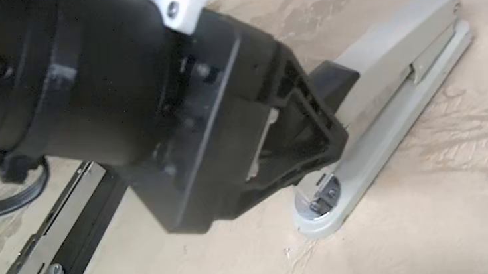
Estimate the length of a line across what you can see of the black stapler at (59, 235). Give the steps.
Actual size ~ 4.2 cm
Edge pixels: (41, 224), (92, 256)
Size in the image = sqrt((92 - 41)**2 + (256 - 224)**2) = 60 px
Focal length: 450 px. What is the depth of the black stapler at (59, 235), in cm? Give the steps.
Depth = focal length * actual size / size in the image = 450 * 4.2 / 60 = 31.5 cm
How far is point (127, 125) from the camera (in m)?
0.14
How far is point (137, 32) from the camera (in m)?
0.14
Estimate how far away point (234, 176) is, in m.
0.15
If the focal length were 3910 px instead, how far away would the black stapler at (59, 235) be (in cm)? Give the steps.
Depth = focal length * actual size / size in the image = 3910 * 4.2 / 60 = 273.7 cm
